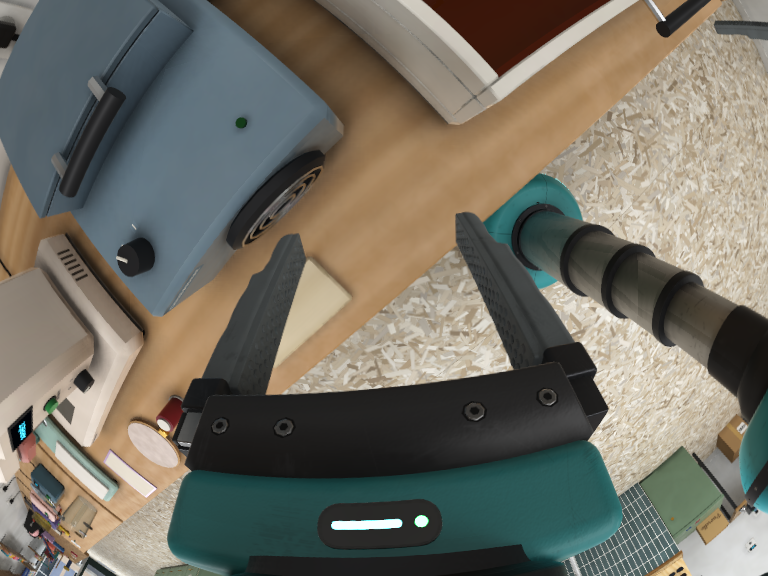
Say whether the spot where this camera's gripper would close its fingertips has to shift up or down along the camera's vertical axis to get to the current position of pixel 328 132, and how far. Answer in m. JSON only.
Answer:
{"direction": "up", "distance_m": 0.101}

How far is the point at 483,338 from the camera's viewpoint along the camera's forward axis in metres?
1.386

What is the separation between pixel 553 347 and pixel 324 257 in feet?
1.006

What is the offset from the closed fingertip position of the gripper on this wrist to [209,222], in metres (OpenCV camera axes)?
(-0.127, -0.022, 0.048)

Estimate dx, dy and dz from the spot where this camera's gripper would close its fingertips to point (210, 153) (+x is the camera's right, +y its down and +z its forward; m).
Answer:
(-0.123, -0.070, 0.031)

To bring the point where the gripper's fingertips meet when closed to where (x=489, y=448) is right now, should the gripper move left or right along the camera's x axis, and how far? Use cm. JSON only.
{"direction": "right", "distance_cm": 2.1}

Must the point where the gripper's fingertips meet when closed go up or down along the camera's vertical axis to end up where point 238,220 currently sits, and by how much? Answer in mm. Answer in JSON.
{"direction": "up", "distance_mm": 24}

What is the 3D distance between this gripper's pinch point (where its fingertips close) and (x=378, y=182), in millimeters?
185

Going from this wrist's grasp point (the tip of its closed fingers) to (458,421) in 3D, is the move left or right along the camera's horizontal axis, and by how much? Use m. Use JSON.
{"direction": "right", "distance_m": 0.017}

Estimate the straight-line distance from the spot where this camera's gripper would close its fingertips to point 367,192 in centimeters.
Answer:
18.4

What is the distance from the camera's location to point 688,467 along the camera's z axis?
162.3cm

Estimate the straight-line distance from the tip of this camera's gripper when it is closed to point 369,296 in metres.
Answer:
0.211

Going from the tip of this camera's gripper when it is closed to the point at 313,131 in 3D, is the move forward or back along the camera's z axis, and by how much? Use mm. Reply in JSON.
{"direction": "forward", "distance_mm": 42}

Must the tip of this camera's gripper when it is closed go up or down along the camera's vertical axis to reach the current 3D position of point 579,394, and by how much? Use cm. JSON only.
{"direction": "down", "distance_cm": 5.2}

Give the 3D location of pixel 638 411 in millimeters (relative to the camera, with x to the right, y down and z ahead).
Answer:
(1732, 840, 1609)

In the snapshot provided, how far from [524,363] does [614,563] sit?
3331 millimetres

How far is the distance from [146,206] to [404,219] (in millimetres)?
254

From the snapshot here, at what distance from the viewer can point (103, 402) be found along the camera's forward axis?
37.3 cm

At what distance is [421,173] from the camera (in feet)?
1.071

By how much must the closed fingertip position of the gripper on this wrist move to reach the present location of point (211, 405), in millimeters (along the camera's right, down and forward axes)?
(-36, 53, -103)
